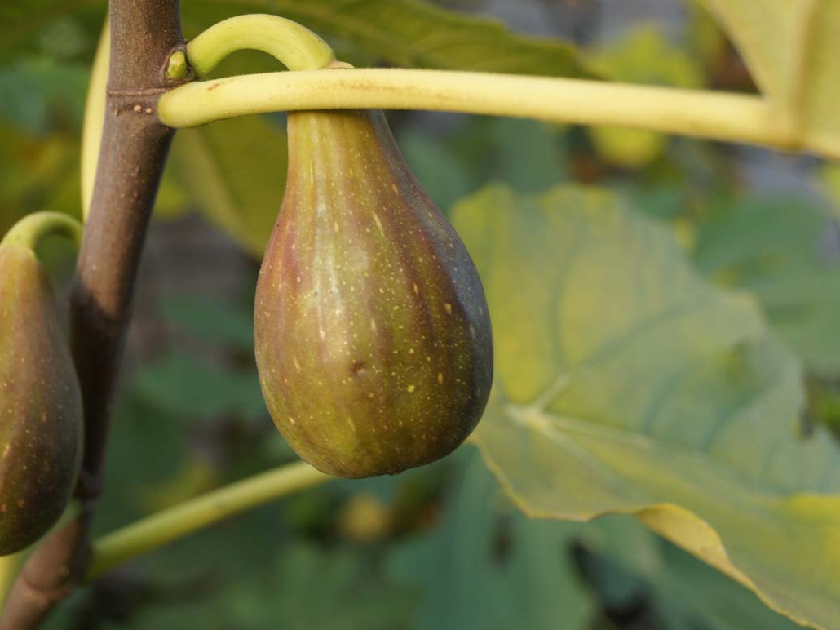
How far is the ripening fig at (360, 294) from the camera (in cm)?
39.7
